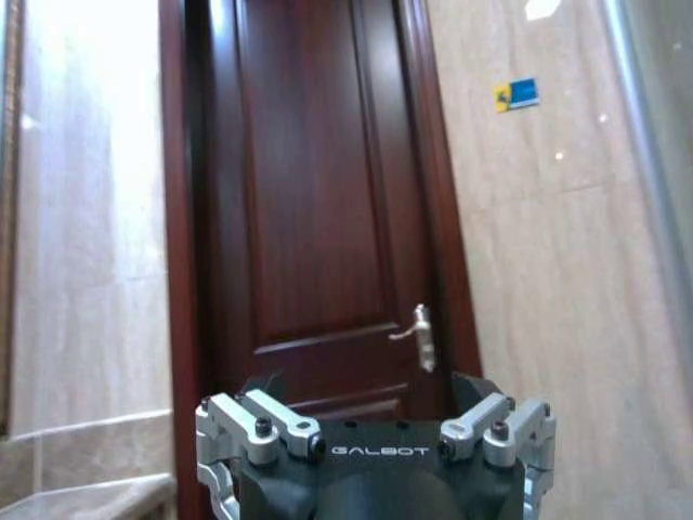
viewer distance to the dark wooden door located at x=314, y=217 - 1.15 meters.
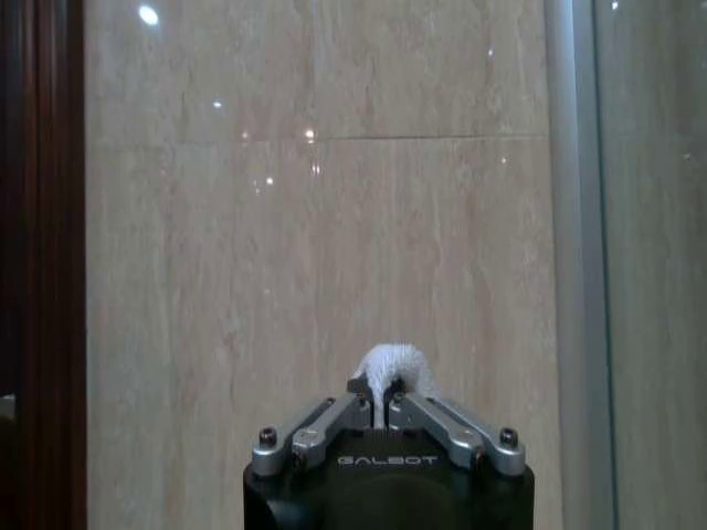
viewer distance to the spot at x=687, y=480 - 0.37 meters.
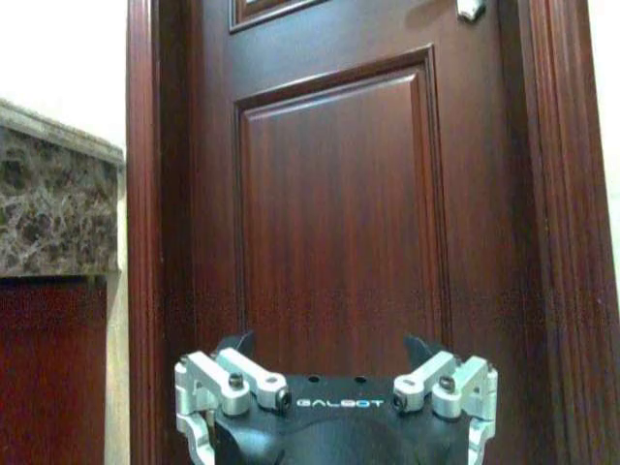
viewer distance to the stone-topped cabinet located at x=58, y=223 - 0.58 meters.
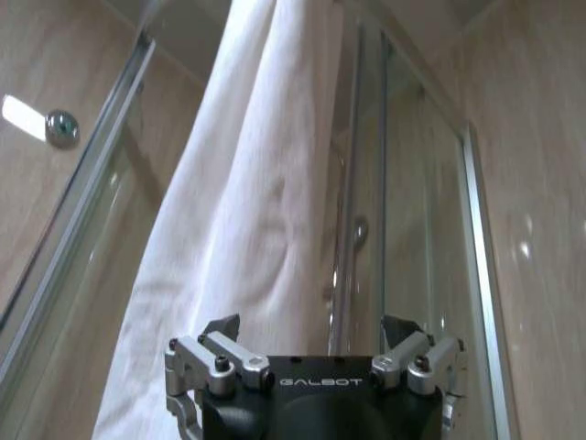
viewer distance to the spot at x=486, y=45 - 1.04 meters.
